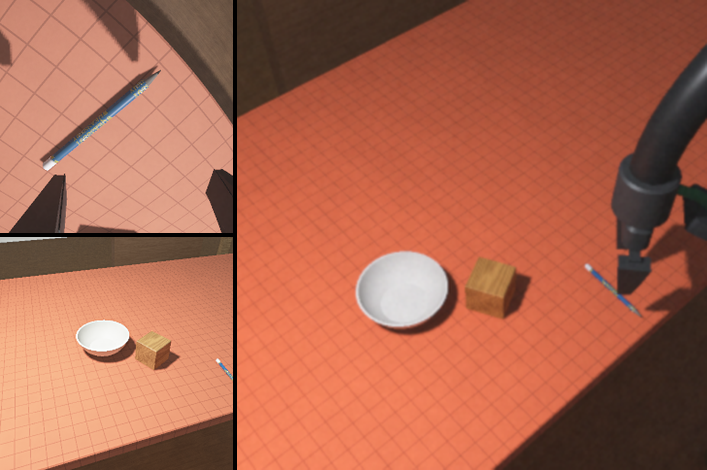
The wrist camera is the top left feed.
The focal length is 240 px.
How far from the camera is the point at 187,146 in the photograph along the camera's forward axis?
0.20 meters

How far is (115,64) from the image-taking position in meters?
0.16

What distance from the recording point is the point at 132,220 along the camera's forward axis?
234 mm

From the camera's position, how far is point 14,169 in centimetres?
18.7

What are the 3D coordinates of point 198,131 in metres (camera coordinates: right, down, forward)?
(0.070, 0.011, 0.195)

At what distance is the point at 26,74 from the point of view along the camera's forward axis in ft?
0.51

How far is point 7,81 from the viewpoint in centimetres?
15.5

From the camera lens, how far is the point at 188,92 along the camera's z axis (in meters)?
0.18

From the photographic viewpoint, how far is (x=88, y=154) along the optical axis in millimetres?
191

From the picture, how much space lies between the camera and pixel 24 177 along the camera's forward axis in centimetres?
19.3
